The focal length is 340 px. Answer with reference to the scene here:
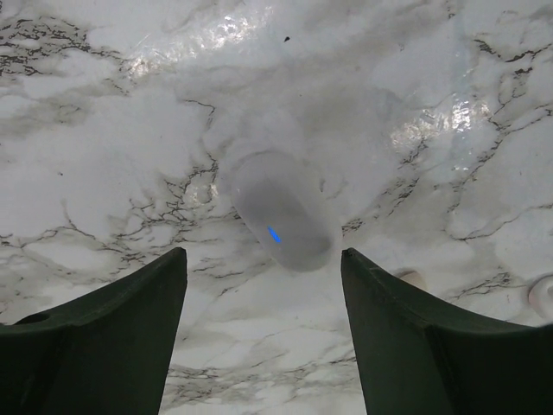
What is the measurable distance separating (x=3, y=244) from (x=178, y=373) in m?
0.14

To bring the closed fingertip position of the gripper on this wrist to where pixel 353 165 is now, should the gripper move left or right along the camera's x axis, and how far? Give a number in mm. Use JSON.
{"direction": "right", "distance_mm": 44}

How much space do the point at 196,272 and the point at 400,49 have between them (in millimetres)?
160

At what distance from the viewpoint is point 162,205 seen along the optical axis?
185 mm

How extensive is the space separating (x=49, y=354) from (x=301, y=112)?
0.13 metres

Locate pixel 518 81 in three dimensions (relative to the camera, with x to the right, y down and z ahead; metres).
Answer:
(0.105, -0.057, 0.147)

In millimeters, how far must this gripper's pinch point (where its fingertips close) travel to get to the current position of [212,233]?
53

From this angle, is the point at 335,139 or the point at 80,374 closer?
the point at 80,374

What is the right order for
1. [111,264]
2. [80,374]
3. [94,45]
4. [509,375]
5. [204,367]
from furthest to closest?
[204,367] > [111,264] > [94,45] > [80,374] > [509,375]

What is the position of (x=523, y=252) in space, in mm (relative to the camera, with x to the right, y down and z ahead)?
(136, 23, 186)

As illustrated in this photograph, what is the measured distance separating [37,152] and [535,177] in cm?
25.4

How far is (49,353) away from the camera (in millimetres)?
60

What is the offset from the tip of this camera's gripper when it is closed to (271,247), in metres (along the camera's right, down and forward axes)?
(0.002, 0.002, 0.044)

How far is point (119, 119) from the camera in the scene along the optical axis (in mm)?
165

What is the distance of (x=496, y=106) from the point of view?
153mm

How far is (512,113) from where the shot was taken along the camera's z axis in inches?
6.04

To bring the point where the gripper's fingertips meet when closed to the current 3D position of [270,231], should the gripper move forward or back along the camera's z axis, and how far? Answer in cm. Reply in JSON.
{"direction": "forward", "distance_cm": 4.0}

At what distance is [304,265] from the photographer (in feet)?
0.65

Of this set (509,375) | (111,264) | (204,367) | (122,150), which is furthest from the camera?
(204,367)

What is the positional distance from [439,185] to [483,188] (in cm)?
2.2

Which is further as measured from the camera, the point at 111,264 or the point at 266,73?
the point at 111,264

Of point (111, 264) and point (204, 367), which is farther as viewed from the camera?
point (204, 367)

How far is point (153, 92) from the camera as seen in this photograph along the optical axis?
0.16 meters

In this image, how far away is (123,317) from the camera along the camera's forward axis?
0.09m

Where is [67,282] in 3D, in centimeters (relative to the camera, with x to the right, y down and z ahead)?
(-13.5, 4.5, 21.4)

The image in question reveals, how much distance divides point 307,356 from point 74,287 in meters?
0.16

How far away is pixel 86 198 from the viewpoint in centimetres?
18.6
